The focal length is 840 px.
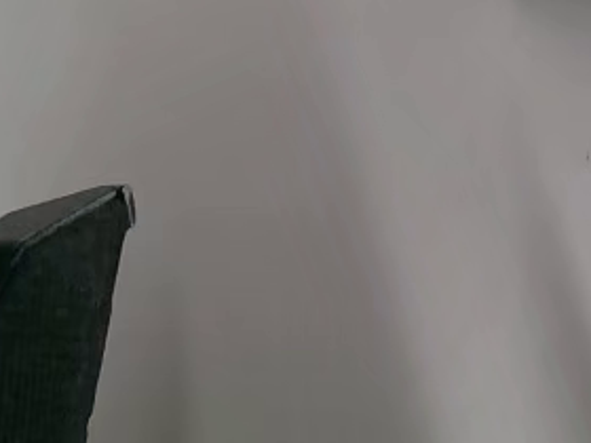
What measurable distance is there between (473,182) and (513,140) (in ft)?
0.042

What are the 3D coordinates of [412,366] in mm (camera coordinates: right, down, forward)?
(23, 28, 167)

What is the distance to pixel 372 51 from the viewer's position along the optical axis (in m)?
0.191

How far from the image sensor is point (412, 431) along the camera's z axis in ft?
0.535

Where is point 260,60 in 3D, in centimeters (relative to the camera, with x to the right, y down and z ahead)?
(-0.8, -3.9, 19.8)

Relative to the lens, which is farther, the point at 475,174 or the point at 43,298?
the point at 475,174

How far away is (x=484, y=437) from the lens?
0.522ft

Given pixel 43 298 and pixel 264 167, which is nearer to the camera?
pixel 43 298

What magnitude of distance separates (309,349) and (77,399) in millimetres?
89

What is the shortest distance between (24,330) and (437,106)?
0.411 feet

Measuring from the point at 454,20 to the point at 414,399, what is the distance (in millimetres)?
86

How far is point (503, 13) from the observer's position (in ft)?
0.608

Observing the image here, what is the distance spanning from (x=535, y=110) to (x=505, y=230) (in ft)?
0.092

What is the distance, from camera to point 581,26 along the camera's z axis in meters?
0.179

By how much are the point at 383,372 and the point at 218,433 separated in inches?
1.35

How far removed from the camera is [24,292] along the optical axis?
76mm

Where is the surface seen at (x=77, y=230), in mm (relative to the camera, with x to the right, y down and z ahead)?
(-22, 1, 88)

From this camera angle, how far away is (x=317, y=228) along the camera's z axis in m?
0.181

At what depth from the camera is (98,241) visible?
0.094 meters

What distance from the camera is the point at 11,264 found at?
7.5 centimetres
